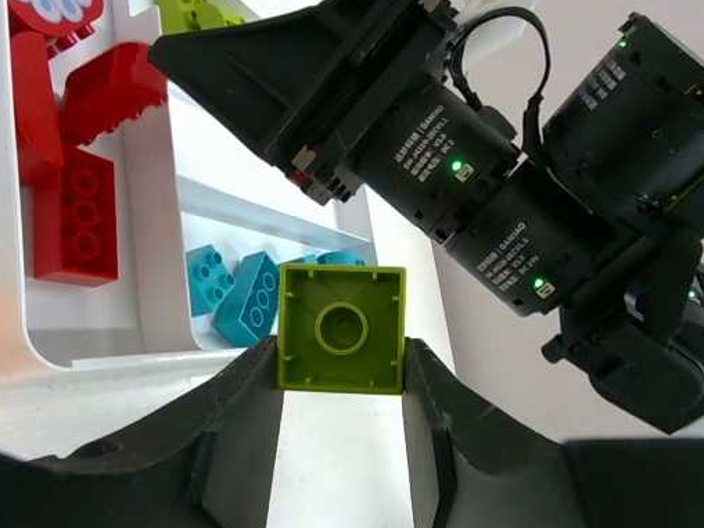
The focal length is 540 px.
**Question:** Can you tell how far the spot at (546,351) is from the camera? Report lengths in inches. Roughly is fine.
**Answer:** 9

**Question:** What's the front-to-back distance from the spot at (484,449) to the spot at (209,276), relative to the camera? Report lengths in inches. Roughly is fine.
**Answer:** 10

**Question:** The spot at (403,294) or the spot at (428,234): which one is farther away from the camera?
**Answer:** spot at (428,234)

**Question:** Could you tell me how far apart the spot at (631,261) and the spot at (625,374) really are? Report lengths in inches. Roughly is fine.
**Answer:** 2

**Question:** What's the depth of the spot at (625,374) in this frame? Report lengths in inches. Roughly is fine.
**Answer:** 9

